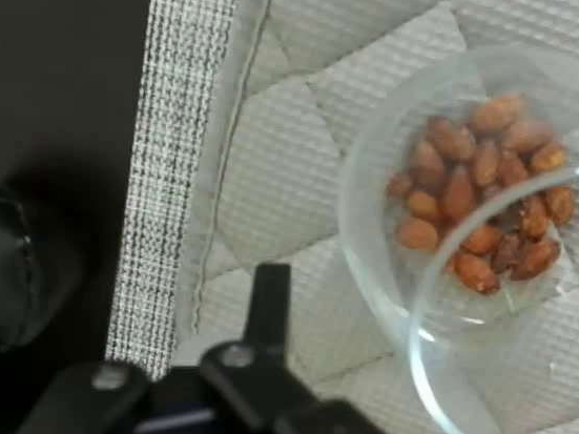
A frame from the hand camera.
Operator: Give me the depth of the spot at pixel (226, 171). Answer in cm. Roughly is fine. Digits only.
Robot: 27
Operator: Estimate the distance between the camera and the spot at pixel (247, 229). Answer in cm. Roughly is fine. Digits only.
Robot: 28
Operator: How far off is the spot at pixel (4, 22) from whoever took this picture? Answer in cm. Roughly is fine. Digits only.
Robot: 28
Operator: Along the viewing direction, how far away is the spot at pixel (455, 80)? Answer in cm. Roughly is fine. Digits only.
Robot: 24
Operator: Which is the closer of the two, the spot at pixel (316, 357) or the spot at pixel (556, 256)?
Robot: spot at pixel (556, 256)
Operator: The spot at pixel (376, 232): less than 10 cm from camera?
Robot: No
